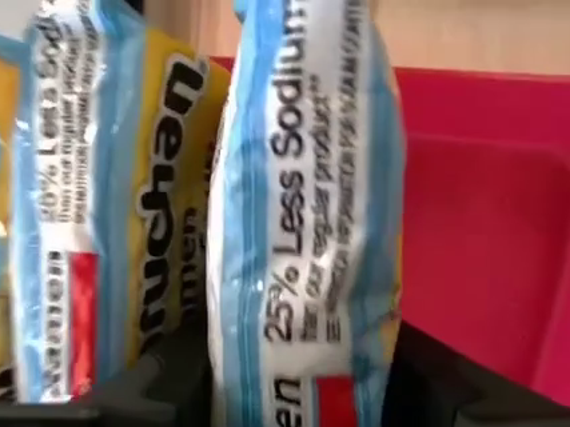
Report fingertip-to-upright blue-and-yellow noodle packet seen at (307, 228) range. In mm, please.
54 mm
